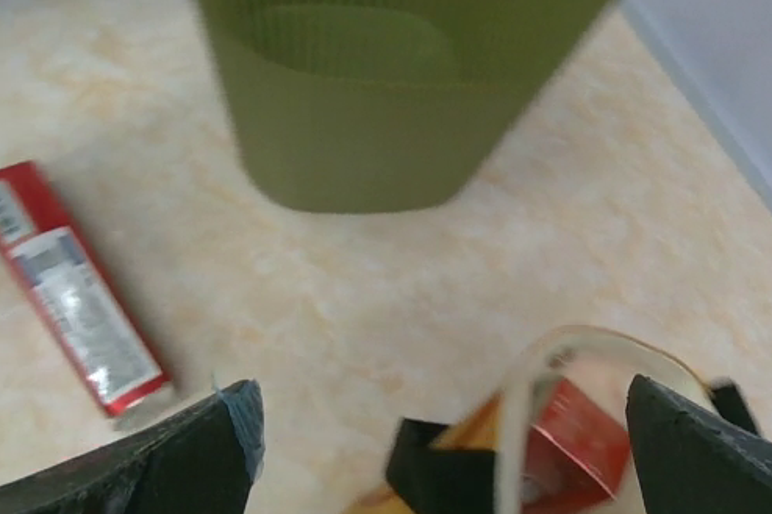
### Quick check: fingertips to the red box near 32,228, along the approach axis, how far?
21.3 cm along the approach axis.

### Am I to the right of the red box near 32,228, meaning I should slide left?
Yes

